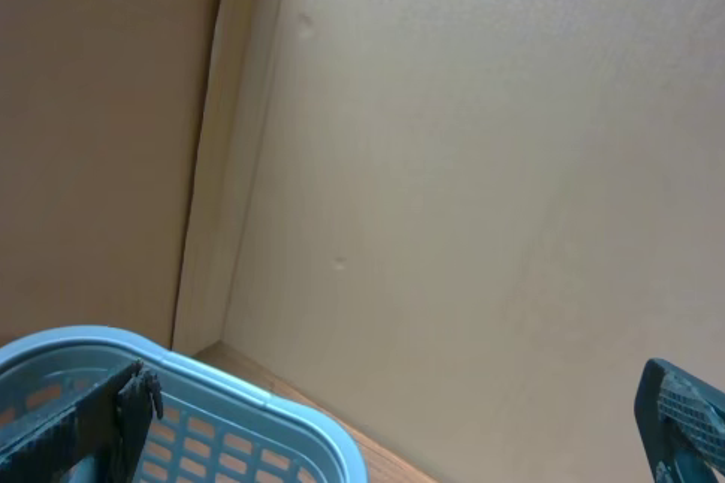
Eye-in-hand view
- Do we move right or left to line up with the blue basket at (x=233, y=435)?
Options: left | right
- left
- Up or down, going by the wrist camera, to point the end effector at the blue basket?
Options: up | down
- down
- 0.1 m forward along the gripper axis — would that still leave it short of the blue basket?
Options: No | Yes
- Yes
